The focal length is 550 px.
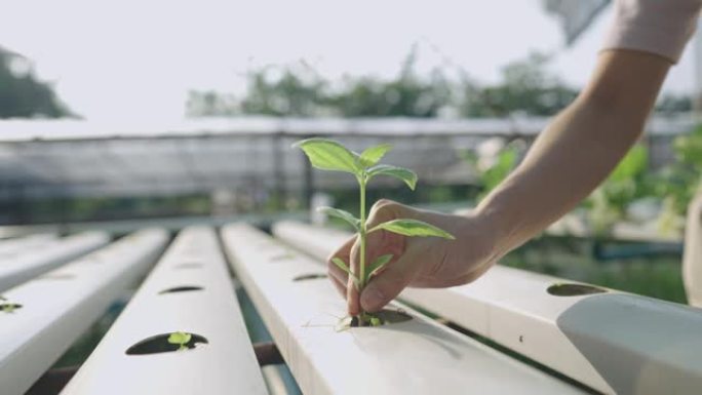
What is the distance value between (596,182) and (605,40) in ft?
0.85

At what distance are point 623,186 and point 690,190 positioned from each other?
1.63ft

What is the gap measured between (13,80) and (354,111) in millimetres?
14685

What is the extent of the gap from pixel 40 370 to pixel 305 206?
600 centimetres

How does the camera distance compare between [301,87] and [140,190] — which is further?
[140,190]

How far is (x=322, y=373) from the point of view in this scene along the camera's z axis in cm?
57

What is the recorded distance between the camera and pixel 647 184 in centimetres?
464

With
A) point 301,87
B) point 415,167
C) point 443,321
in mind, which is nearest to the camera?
point 443,321

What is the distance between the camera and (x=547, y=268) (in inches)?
135

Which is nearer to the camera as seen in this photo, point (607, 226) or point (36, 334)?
point (36, 334)

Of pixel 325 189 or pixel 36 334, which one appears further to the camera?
pixel 325 189

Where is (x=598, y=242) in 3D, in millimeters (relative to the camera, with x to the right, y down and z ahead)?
(1741, 317, 3895)

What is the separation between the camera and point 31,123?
8.70 metres

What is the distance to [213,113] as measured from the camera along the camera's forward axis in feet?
41.1

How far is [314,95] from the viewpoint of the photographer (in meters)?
13.3

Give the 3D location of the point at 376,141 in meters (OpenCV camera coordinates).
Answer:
(0.48, -1.08, 10.62)

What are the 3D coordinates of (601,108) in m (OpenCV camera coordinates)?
(0.44, -0.15, 0.96)

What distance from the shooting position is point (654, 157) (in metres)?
12.9

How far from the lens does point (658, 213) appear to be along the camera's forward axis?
5191 mm

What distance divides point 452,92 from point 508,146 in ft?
26.4

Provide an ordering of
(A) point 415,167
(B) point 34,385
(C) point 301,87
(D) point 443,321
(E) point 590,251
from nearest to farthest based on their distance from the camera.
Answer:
(B) point 34,385
(D) point 443,321
(E) point 590,251
(C) point 301,87
(A) point 415,167

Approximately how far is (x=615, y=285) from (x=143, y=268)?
8.23 feet

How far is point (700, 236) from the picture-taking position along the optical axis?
1360 millimetres
